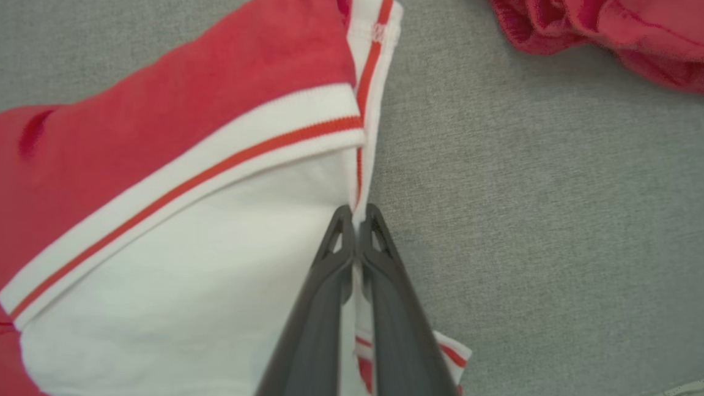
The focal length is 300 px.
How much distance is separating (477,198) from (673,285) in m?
0.112

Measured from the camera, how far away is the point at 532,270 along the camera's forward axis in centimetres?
15.0

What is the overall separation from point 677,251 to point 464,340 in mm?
119

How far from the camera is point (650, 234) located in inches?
5.99

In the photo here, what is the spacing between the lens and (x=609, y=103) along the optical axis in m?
0.154

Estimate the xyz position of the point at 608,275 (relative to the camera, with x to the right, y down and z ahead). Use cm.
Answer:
(12.8, 3.9, 15.1)

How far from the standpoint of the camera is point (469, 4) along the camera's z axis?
6.12 inches

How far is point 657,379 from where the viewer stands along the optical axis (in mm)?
153

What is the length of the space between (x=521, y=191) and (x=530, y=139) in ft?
0.089

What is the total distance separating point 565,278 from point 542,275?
1.2 cm

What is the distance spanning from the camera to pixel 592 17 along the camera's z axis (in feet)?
0.352

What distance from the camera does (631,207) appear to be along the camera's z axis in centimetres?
15.2

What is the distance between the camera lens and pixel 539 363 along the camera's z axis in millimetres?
152

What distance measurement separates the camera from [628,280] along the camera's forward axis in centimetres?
15.2

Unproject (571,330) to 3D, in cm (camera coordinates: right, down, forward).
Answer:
(10.9, 6.6, 15.2)

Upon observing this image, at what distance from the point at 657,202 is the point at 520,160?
7.5cm

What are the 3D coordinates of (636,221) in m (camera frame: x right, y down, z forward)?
(0.143, 0.012, 0.152)

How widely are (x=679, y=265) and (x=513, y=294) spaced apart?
9.0 centimetres
